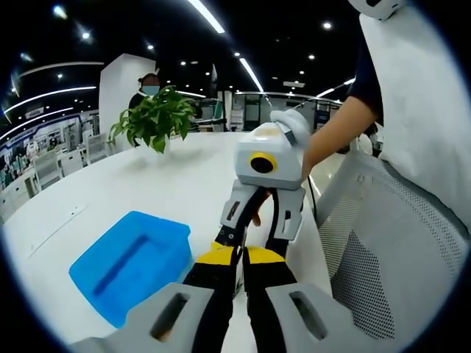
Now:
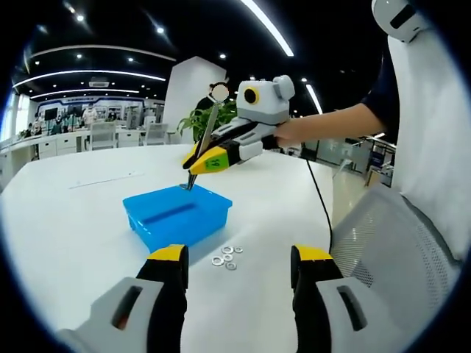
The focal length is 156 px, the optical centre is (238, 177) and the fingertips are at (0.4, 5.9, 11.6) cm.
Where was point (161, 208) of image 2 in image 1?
[112, 258]
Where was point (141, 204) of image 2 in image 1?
[89, 264]
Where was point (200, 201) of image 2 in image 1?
[152, 232]
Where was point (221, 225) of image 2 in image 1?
[187, 261]
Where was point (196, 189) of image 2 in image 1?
[141, 218]
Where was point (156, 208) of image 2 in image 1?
[106, 262]
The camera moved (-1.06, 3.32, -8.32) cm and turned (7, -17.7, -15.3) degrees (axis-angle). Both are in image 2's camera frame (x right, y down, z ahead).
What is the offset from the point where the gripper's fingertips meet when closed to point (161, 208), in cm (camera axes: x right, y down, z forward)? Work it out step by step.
Match in image 1: (112, 258)
Lens distortion: too large to triangulate
Estimated depth ~ 27.8 cm
Right of the camera ~ -15.3 cm
Down from the camera ~ 6.2 cm
Offset = (right, down, depth) - fingertips = (-15.3, 6.2, 27.8) - (0.4, 5.9, 11.6) = (-15.7, 0.3, 16.2) cm
Between the fingers? no
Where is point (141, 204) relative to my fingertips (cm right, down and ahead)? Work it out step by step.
Match in image 1: (89, 264)
Lens distortion: too large to triangulate
Estimated depth ~ 23.9 cm
Right of the camera ~ -17.5 cm
Down from the camera ~ 4.8 cm
Offset = (right, down, depth) - fingertips = (-17.5, 4.8, 23.9) - (0.4, 5.9, 11.6) = (-17.9, -1.1, 12.3) cm
Between the fingers? no
